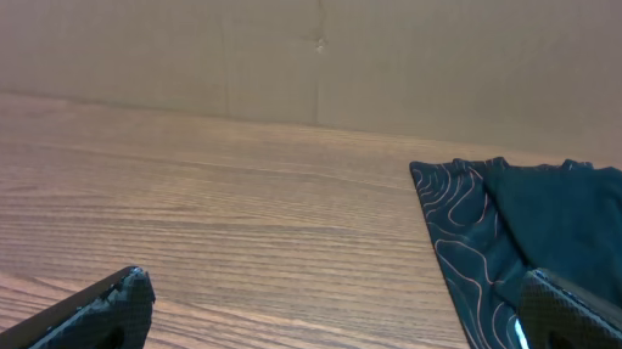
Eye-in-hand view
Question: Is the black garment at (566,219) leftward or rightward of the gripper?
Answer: The answer is right.

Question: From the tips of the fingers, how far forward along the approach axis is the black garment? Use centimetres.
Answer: The black garment is 24 cm ahead.

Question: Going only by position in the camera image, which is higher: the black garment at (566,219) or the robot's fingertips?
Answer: In the camera image, the black garment at (566,219) appears higher than the robot's fingertips.

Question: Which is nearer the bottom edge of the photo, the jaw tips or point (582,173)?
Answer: The jaw tips are nearer the bottom of the photo than point (582,173).

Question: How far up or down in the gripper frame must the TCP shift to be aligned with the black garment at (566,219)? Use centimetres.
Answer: Shift 15 cm down.

